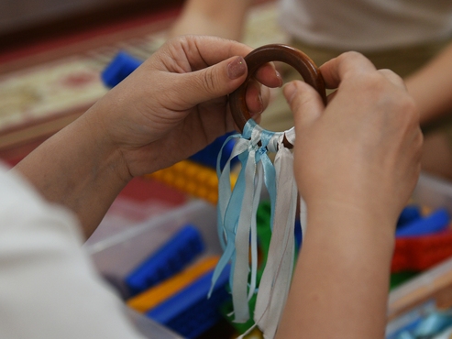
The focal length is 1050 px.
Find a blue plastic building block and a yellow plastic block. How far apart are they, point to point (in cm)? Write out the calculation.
Blue plastic building block: pixel (166, 260), depth ≈ 114.2 cm
Yellow plastic block: pixel (171, 285), depth ≈ 109.9 cm
Difference in the image plane ≈ 2.4 cm
Depth difference = 114.2 - 109.9 = 4.3 cm
Straight-line distance = √(difference in the image plane² + depth difference²) = √(2.4² + 4.3²) = 4.9 cm
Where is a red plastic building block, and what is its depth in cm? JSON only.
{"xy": [429, 248], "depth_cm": 110.6}
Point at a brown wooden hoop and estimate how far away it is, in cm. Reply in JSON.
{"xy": [269, 57], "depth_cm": 78.4}
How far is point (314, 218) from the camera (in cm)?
70.0
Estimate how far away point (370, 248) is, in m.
0.694
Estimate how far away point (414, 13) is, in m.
1.299
